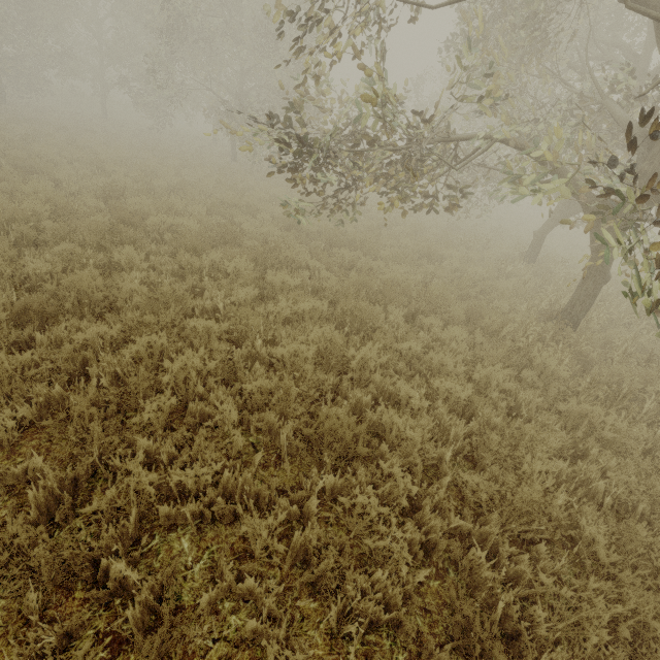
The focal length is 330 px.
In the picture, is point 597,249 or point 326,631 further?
point 597,249

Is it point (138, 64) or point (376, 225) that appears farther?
point (138, 64)

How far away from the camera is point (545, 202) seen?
2717cm

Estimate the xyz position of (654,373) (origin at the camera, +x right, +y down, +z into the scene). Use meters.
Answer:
(5.26, 0.71, 5.35)

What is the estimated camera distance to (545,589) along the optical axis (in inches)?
109

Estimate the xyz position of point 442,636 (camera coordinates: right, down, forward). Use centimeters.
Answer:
(85, 231, 248)

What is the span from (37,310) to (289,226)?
699 cm

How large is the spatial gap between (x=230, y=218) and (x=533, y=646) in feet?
33.6

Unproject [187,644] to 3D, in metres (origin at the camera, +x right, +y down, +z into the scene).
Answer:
(-0.95, 2.08, 2.19)

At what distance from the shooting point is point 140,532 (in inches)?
103

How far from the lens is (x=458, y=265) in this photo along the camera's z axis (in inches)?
367

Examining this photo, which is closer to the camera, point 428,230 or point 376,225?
point 376,225

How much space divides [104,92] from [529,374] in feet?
111

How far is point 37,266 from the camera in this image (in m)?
5.08

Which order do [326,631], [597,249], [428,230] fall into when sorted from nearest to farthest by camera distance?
[326,631], [597,249], [428,230]

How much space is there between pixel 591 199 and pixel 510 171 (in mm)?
2599

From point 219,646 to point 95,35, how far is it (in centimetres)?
3329

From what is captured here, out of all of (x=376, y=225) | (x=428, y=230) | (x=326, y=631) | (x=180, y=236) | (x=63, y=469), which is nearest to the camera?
(x=326, y=631)

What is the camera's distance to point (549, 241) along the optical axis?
50.2 feet

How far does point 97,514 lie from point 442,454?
3.38m

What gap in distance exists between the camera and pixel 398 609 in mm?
2570

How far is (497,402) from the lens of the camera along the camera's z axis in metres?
4.64

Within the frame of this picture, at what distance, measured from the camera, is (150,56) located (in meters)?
14.5
